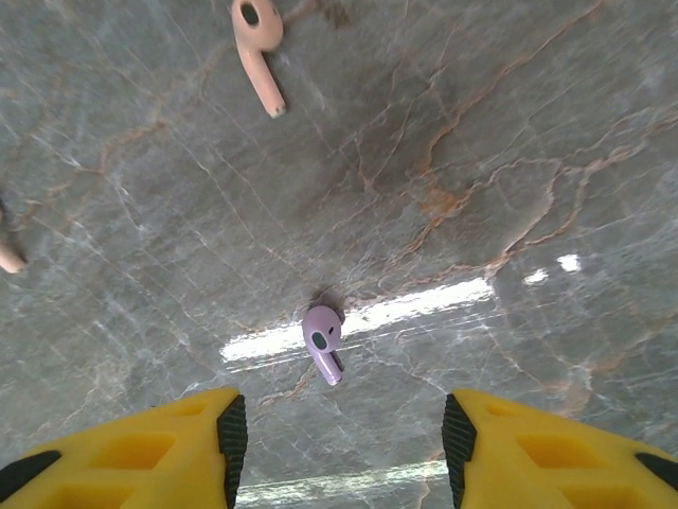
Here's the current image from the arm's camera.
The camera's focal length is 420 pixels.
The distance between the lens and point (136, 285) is sixteen centimetres.
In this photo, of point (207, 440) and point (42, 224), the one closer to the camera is point (207, 440).
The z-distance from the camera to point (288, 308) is fifteen centimetres.
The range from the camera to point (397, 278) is fourteen centimetres.
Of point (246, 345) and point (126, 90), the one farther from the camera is point (246, 345).
